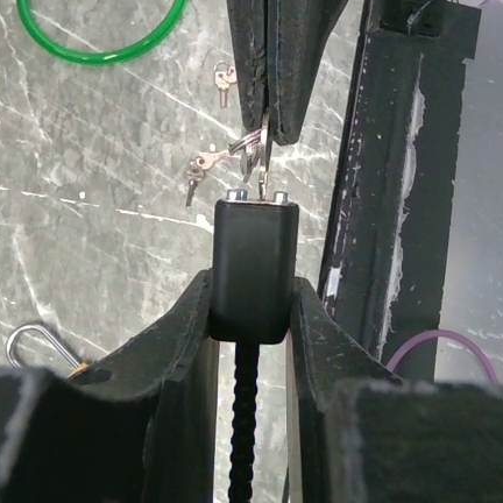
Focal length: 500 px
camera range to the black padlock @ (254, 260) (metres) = 0.108
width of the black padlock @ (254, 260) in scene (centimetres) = 1.8
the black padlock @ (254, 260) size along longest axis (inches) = 1.2
